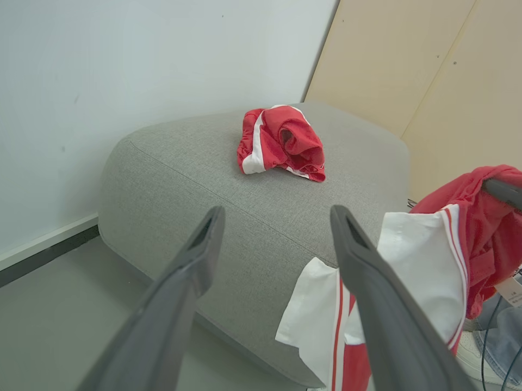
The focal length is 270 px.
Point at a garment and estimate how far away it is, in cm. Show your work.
Pixel: (280, 142)
Edge pixels: (280, 167), (287, 105)
Apparent size = sqrt((287 - 280)^2 + (167 - 105)^2) = 62 px
Physical size ≈ 11.2 cm
Distance from the camera = focal length * physical size / apparent size = 270 * 11.2 / 62 = 48.8 cm
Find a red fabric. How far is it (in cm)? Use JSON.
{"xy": [499, 231], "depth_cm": 24.9}
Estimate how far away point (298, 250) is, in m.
0.404
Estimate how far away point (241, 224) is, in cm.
42.1
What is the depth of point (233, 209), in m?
0.427
